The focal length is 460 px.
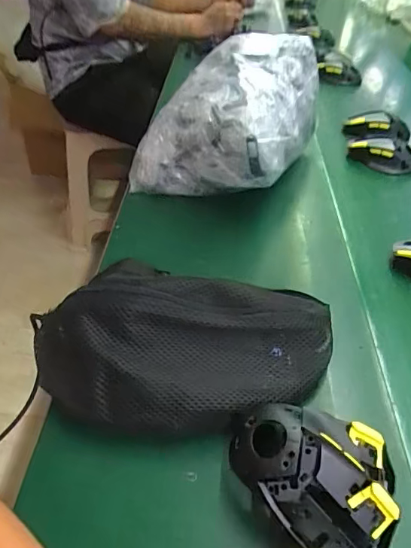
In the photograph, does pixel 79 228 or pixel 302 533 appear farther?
pixel 79 228

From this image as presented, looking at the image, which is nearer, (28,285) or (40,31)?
(40,31)

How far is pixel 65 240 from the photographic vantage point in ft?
5.523

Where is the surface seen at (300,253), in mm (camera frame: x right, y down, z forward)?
(114, -25, 552)

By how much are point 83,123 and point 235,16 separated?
55.1cm

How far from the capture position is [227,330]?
1.314ft

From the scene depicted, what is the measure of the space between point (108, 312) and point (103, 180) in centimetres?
144.9

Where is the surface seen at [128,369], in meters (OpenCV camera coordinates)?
(-0.062, 0.077, 0.373)

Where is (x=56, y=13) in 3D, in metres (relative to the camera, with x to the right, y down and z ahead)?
(-0.375, -0.652, 1.153)

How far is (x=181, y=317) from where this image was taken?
396mm

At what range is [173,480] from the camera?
0.356m

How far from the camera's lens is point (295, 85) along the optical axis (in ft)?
2.020

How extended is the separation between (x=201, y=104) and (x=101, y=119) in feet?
2.941

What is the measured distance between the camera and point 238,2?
1245mm

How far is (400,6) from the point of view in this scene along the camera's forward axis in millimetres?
1427

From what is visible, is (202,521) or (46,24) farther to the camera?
(46,24)

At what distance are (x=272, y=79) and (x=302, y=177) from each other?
0.167 meters

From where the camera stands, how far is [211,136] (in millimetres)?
566

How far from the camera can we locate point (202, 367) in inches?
15.12

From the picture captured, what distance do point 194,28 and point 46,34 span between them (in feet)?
1.242

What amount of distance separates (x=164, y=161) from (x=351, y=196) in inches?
10.91

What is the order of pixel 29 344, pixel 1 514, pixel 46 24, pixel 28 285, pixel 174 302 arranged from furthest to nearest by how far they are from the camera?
1. pixel 28 285
2. pixel 29 344
3. pixel 46 24
4. pixel 174 302
5. pixel 1 514

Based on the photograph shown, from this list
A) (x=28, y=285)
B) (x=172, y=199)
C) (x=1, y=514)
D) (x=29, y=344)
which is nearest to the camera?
(x=1, y=514)
